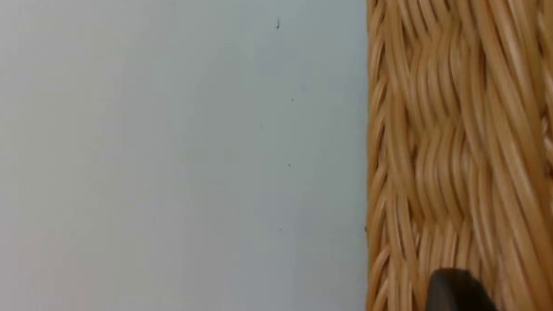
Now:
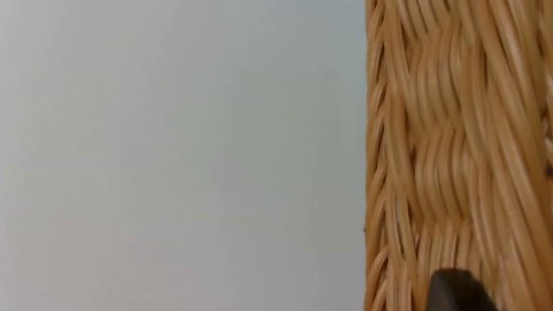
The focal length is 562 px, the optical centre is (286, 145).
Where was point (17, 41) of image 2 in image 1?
out of view
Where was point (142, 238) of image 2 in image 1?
out of view
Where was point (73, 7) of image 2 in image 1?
out of view
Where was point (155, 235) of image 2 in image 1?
out of view
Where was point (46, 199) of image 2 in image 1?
out of view
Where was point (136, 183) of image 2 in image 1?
out of view
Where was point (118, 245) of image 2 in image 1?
out of view
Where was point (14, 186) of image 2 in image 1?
out of view
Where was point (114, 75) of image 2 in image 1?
out of view
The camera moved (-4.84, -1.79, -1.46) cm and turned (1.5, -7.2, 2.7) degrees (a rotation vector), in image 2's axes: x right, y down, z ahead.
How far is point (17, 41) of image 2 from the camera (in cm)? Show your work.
Match in image 1: out of view, so can't triangulate
Depth ≈ 24.2 cm
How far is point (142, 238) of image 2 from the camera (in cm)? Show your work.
Match in image 1: out of view, so can't triangulate
Depth ≈ 24.6 cm
